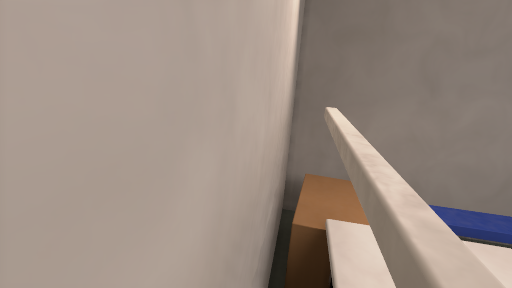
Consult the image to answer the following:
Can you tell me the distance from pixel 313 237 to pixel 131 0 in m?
1.540

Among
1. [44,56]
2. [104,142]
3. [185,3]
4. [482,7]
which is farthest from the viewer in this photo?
[482,7]

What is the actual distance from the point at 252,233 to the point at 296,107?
2.038 metres

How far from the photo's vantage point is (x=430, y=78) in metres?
2.313

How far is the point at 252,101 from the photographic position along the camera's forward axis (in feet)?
1.632

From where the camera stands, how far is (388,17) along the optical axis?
2.256 metres

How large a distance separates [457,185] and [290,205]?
1669mm

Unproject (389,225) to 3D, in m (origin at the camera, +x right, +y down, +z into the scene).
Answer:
(0.178, 0.109, 0.338)

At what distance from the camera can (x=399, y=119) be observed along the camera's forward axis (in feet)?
8.039

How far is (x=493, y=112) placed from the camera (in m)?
2.286

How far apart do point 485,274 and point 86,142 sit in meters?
0.342

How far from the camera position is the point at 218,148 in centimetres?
32.1

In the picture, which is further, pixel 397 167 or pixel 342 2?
pixel 397 167

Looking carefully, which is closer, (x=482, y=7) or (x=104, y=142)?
(x=104, y=142)

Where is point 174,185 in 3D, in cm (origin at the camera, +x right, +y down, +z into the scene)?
(-6.9, 3.5, 21.4)

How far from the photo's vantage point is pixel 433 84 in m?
2.321

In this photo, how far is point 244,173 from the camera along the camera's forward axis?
50.4 centimetres

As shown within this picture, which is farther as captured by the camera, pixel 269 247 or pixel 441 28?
pixel 441 28

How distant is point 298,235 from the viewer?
1510 millimetres

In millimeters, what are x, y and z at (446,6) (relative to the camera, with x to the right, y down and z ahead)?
(1621, -1170, 2156)

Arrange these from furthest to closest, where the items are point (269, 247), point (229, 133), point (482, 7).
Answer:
1. point (482, 7)
2. point (269, 247)
3. point (229, 133)

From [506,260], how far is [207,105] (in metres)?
1.653

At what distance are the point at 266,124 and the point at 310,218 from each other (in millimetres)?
1019
